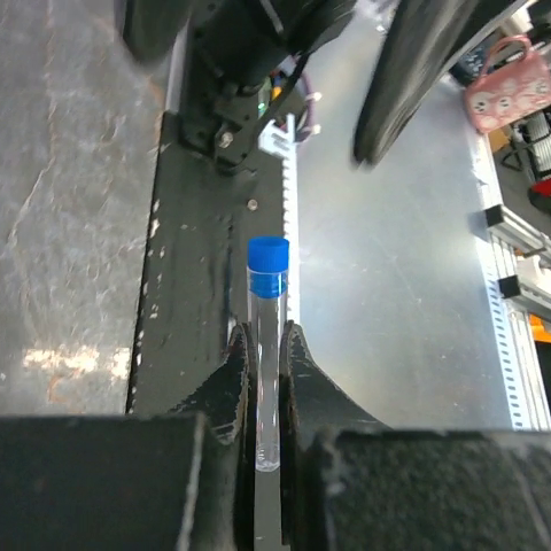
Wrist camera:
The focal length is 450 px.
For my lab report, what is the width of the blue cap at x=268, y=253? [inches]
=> About 0.5 in, judging by the image.
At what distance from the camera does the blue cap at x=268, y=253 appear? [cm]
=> Close to 13.1 cm.
